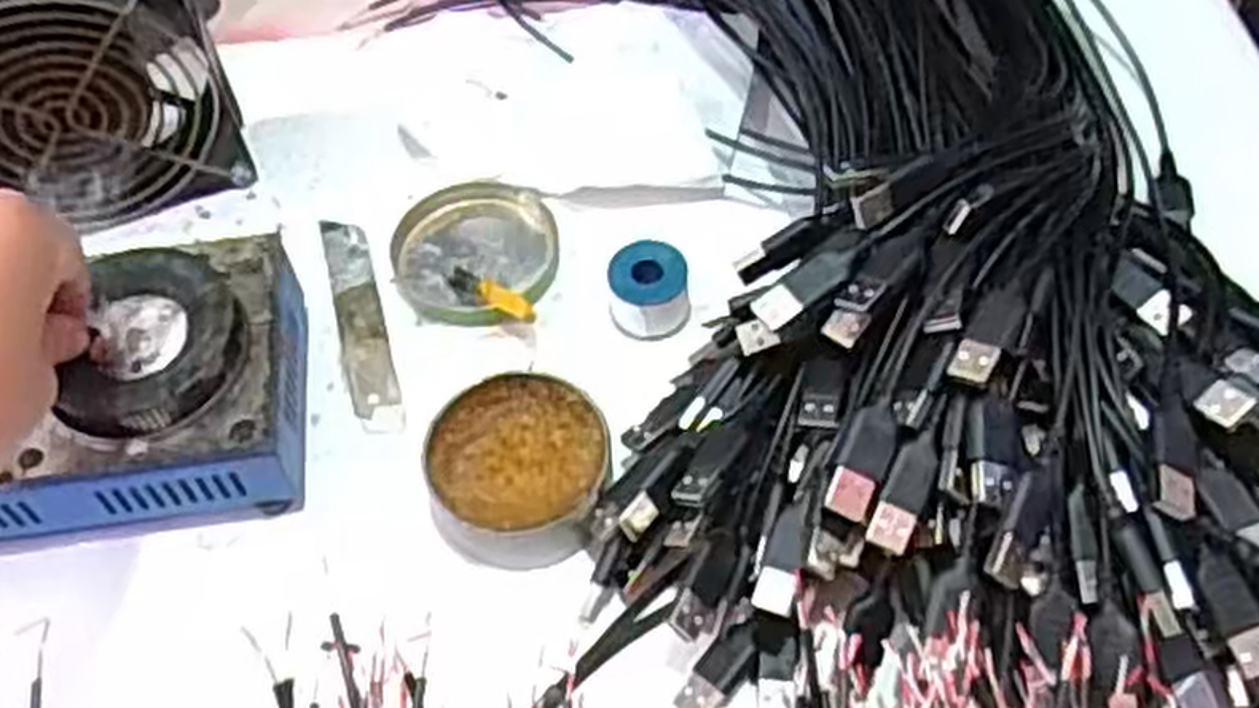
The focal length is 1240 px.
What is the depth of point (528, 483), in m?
0.423
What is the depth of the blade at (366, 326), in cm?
48.7
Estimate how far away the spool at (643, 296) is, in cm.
47.4
